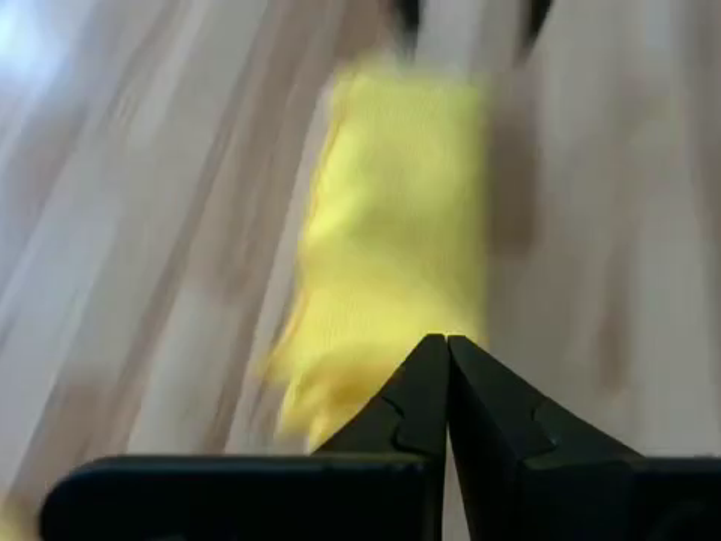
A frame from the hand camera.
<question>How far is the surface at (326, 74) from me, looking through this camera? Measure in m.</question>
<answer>About 0.290 m.</answer>
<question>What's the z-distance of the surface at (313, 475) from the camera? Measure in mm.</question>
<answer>The depth is 35 mm.</answer>
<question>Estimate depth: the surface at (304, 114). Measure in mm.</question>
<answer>280 mm.</answer>
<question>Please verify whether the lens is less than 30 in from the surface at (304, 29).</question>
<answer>yes</answer>
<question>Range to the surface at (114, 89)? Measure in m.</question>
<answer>0.301 m from the camera.</answer>
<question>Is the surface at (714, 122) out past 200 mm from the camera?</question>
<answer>yes</answer>
